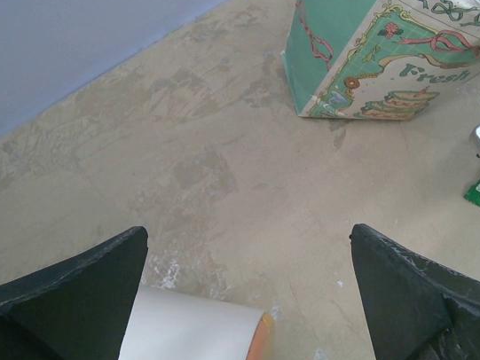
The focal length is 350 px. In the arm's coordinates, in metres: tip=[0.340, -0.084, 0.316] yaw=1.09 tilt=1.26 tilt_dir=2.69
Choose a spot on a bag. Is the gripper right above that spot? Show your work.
Bag: at (425, 38)
Going straight down, the gripper lands at: (275, 296)
Offset right in the image ~ 0.148 m
Offset up in the image ~ 0.207 m
Image right, in the arm's axes = (cos(yaw), sin(yaw)) = (cos(1.09), sin(1.09)) = (0.462, 0.887)
Image up, in the arm's axes = (-sin(yaw), cos(yaw)) = (-0.887, 0.462)
Move = offset right * image right + offset up * image up = 0.148 * (0.462, 0.887) + 0.207 * (-0.887, 0.462) = (-0.115, 0.227) m
Goal = tip + move = (0.340, -0.084) + (-0.115, 0.227) = (0.225, 0.143) m
Length of the move = sqrt((-0.115)**2 + 0.227**2) = 0.254 m
Lined up (within 0.02 m)? 0.254 >= 0.02, so no
